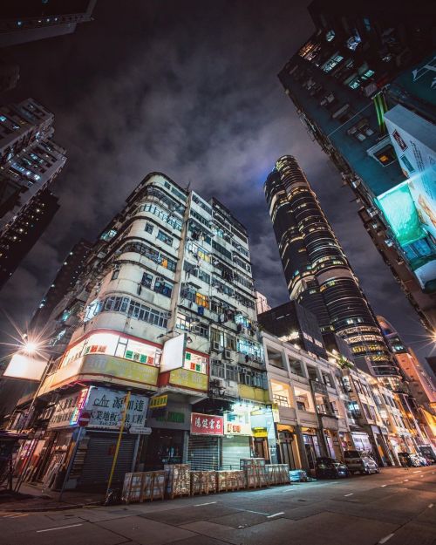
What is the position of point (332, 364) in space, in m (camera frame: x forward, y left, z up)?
(44.09, -21.23, -17.12)

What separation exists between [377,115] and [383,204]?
1575 cm

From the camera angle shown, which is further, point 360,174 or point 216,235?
point 216,235

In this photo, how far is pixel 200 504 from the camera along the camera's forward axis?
35.8ft

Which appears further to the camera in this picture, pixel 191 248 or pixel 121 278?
pixel 191 248

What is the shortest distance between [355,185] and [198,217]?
21.5m

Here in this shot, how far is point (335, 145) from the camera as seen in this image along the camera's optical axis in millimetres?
27562

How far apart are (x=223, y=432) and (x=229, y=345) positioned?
8.64 meters

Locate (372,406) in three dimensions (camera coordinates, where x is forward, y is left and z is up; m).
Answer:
(48.28, -31.38, -27.23)

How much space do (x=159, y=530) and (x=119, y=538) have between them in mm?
1251

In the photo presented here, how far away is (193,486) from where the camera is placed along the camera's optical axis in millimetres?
13773

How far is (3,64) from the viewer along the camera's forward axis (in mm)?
37438

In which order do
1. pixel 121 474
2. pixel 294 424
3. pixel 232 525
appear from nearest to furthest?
1. pixel 232 525
2. pixel 121 474
3. pixel 294 424

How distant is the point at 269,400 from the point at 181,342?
14.8 m

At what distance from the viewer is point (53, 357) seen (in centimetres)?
2583

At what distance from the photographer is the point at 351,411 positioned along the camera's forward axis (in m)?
41.6

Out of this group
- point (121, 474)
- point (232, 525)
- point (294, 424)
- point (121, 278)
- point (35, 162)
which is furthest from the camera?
point (35, 162)

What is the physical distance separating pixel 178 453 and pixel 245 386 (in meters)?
9.55

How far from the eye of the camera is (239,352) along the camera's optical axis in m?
28.6

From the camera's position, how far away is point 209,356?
2450 cm

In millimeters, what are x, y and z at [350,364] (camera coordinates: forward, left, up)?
(52000, -29040, -19995)

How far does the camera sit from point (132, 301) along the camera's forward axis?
22.1 m

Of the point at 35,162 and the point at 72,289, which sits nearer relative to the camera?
the point at 72,289
